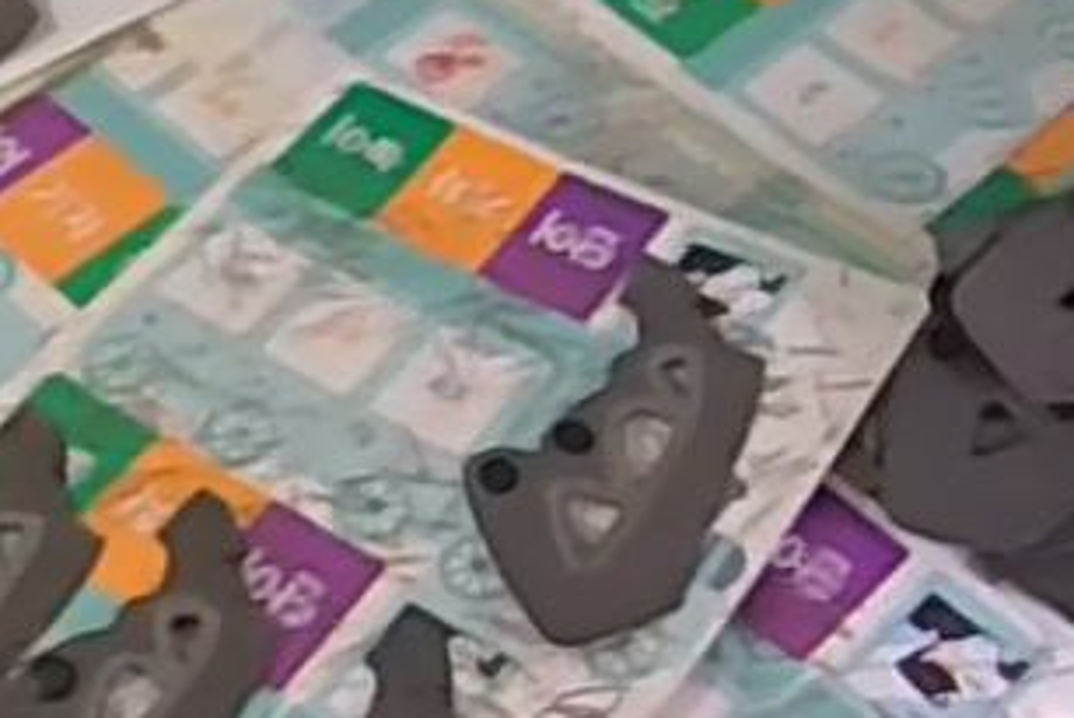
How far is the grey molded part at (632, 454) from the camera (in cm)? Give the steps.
Edges: (744, 343), (514, 601)
Real size: about 17.4 cm
Size in the image = sqrt((744 - 514)^2 + (601 - 343)^2) = 346 px
Focal length: about 2100 px
Depth = focal length * real size / size in the image = 2100 * 17.4 / 346 = 105.6 cm
